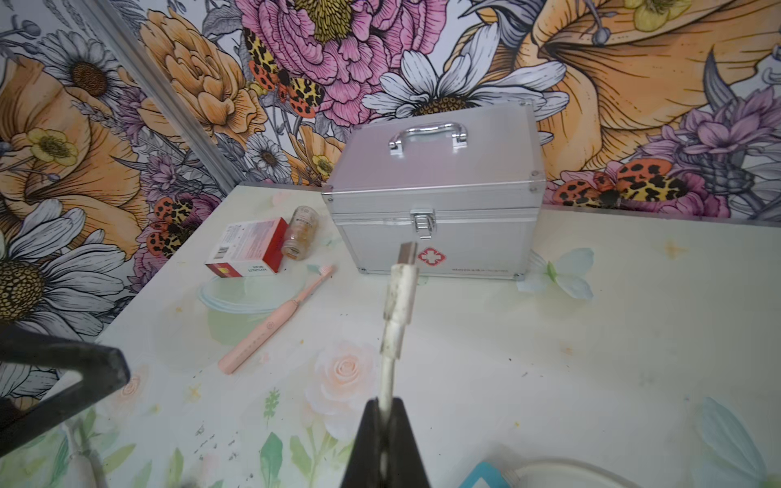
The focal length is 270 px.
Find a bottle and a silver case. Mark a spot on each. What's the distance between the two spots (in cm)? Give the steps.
Bottle: at (299, 236), depth ≈ 51.0 cm
Silver case: at (473, 187), depth ≈ 28.8 cm
Difference across the image ≈ 25.4 cm
Depth difference = 51.0 − 28.8 = 22.2 cm
Distance = √(difference across the image² + depth difference²) = √(25.4² + 22.2²) = 33.7 cm
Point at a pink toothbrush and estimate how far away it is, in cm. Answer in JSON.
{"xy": [280, 316], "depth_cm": 44.0}
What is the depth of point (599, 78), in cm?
32.5
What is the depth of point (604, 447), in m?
0.265
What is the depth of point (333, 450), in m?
0.323
